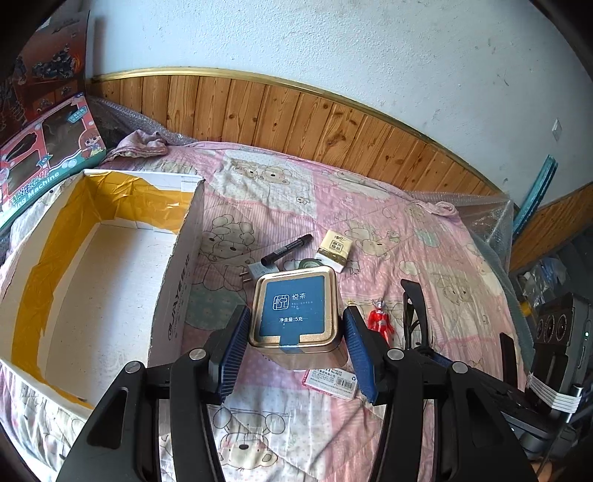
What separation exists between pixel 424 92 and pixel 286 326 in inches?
27.70

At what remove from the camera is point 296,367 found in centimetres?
13.0

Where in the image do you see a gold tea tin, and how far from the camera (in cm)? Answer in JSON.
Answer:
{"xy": [297, 312], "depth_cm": 11.2}

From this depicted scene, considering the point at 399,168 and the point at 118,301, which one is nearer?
the point at 118,301

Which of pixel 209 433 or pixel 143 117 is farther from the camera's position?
pixel 143 117

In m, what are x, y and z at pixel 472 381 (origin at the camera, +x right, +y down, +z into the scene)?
(0.062, 0.046, 0.053)

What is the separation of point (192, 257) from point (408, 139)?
0.654 metres

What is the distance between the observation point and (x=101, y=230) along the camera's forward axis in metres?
0.294

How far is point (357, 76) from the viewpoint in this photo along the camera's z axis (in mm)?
447

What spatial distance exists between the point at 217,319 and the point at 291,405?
14.9cm

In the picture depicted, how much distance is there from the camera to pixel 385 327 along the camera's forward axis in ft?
1.071

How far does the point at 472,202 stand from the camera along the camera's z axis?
0.701m

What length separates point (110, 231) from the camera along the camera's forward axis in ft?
0.993

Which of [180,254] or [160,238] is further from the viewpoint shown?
[160,238]

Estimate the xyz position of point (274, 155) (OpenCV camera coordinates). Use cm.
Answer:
(-6.3, -27.1, 60.2)

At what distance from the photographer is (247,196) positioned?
46.6 centimetres

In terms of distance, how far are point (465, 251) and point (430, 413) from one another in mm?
580

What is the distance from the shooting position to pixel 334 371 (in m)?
0.264
